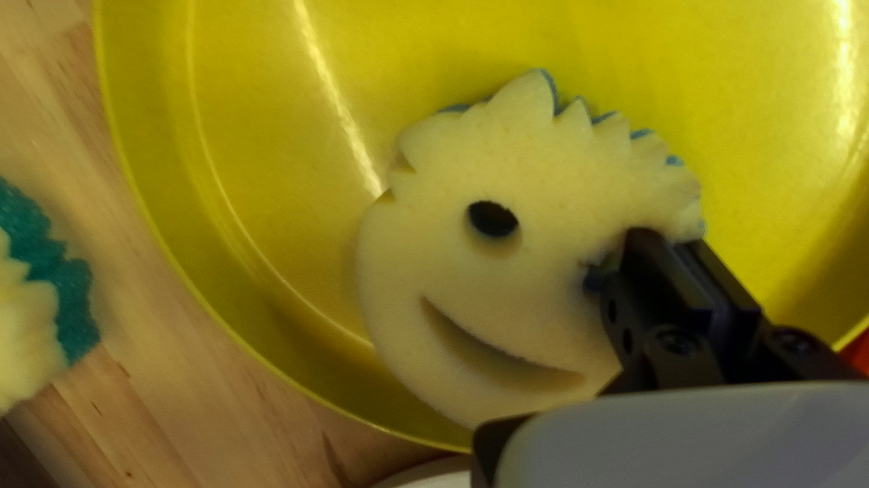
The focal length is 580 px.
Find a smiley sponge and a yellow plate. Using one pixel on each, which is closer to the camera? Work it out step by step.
Smiley sponge: at (528, 179), depth ≈ 15.4 cm
Yellow plate: at (275, 66), depth ≈ 18.6 cm
Depths: 15.4 < 18.6
Closer to the camera: smiley sponge
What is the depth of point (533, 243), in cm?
15.9
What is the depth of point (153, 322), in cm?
23.5
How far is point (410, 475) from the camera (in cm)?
23.5
